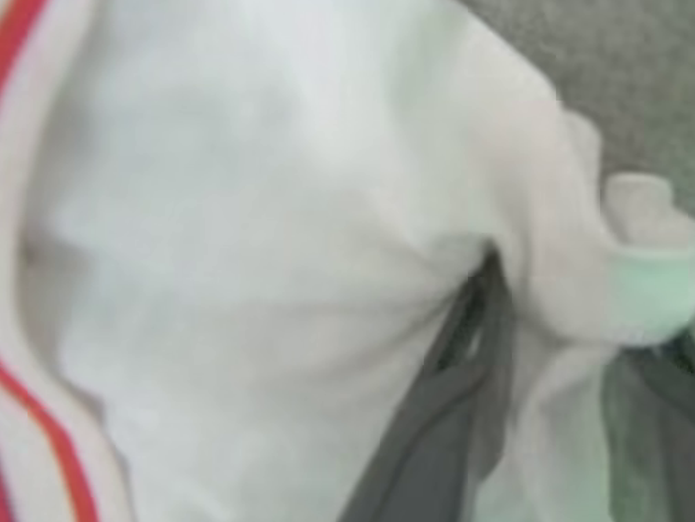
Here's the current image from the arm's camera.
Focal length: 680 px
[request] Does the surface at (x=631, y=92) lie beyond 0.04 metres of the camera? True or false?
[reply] True
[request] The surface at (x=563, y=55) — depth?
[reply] Approx. 0.081 metres
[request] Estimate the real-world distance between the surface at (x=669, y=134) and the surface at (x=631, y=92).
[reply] Approx. 0.008 metres
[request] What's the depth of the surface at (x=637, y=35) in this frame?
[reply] Approx. 0.078 metres
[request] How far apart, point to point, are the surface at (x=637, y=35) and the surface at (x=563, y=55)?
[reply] Approx. 0.010 metres
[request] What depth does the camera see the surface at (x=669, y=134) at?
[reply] Approx. 0.080 metres
